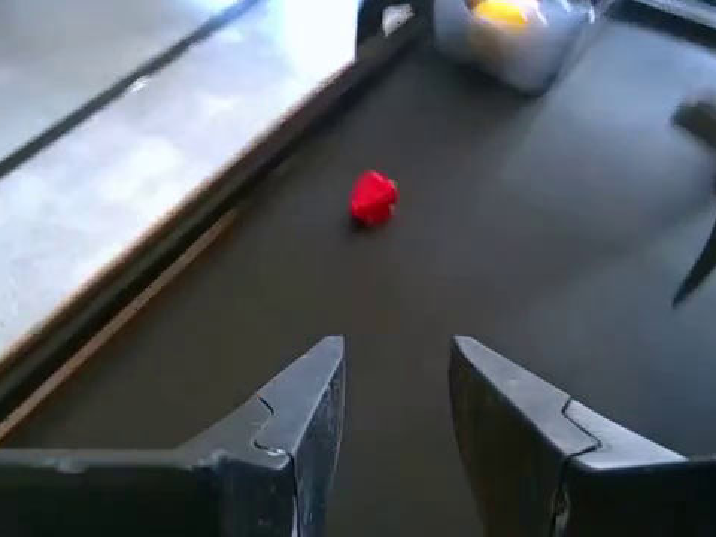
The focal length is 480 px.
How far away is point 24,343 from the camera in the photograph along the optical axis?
0.276 m

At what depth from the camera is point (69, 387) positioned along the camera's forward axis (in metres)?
0.280

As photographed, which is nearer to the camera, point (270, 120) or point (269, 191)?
point (269, 191)

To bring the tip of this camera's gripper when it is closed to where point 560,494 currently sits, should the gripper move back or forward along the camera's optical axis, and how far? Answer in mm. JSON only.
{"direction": "back", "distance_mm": 51}

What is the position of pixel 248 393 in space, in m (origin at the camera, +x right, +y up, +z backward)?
(-0.064, -0.073, -0.283)

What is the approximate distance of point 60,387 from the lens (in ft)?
0.918

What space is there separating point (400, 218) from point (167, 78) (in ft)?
5.628

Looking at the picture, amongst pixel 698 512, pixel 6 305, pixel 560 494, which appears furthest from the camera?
pixel 6 305

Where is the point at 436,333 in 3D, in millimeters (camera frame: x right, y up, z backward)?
(50, -41, -307)

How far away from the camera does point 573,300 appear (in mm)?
322

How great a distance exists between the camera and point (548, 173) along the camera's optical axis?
15.07 inches

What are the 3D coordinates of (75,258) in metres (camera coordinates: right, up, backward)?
(-0.775, 0.027, -1.315)

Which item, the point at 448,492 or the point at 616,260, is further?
the point at 616,260

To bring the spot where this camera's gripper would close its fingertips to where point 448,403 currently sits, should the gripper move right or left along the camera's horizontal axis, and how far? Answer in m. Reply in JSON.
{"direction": "right", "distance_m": 0.043}

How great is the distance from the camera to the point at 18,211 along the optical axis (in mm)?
1402

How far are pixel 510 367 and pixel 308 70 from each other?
189.9 cm

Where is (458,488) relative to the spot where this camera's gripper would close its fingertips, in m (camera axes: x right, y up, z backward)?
(0.045, -0.099, -0.149)

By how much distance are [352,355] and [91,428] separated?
154 millimetres

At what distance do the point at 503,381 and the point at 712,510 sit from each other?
4.3 centimetres

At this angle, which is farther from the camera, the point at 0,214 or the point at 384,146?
the point at 0,214

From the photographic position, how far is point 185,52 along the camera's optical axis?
1.847 metres

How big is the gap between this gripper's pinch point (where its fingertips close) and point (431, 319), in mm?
207

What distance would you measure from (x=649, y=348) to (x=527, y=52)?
257 millimetres

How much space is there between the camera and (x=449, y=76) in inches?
17.47

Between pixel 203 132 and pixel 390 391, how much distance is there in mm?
1519

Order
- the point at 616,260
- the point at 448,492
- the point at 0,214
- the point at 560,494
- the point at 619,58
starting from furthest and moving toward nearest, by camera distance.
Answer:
the point at 0,214
the point at 619,58
the point at 616,260
the point at 448,492
the point at 560,494

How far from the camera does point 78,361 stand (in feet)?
0.939
